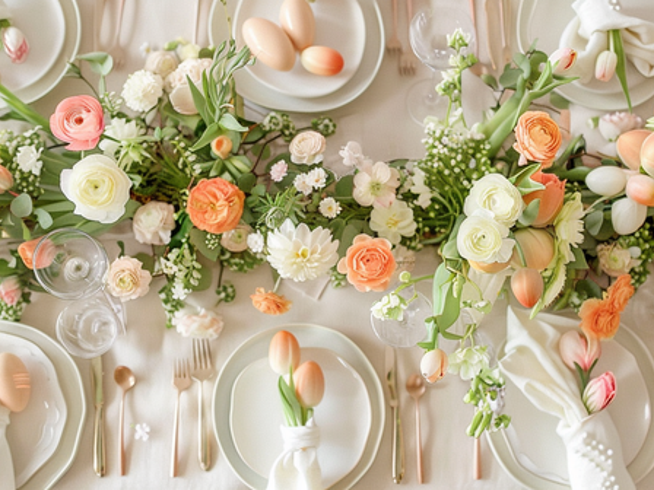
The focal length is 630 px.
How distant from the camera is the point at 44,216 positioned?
1.25m

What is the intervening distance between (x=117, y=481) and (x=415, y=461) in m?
0.66

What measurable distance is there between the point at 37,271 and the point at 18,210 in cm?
16

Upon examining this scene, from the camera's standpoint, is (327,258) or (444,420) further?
(444,420)

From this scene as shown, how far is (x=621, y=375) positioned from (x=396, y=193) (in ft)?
2.17

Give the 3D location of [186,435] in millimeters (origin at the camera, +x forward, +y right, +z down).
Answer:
(1400, -313, 423)

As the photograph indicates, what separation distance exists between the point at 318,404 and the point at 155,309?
0.42 meters

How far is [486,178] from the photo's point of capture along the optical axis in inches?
42.7

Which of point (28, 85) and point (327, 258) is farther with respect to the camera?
point (28, 85)

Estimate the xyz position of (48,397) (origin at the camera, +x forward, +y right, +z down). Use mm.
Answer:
(1373, -608, 334)

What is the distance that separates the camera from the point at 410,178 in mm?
1330

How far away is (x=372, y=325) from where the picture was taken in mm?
1342

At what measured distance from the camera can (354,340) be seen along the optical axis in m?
1.44

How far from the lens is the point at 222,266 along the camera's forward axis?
1424 mm

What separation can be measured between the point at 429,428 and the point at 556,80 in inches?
30.6

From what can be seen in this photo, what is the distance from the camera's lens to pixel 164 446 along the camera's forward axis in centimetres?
139

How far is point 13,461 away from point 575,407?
1.21 meters

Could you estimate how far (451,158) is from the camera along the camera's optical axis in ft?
4.29

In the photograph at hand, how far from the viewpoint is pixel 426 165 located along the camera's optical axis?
132 cm

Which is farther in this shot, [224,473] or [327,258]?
[224,473]

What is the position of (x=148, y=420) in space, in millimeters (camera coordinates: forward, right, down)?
(1399, -397, 390)
